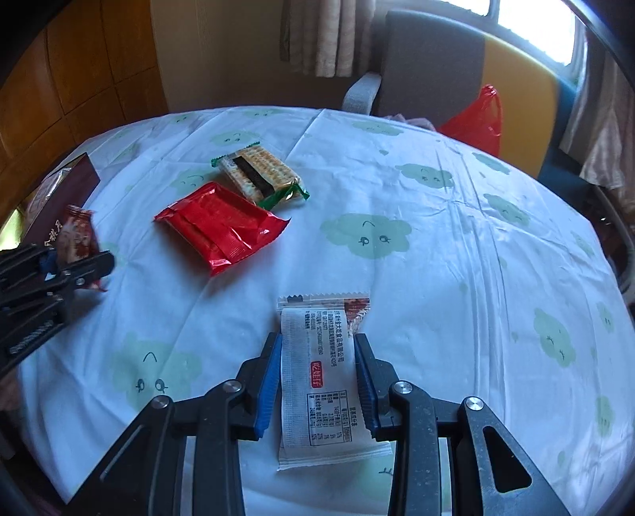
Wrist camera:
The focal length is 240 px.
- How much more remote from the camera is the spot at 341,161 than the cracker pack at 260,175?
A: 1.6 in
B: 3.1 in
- A
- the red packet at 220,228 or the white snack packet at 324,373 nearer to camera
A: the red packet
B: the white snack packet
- B
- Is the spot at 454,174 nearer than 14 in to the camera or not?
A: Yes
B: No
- A
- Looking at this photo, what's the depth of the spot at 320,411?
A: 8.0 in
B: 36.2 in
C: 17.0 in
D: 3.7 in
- D
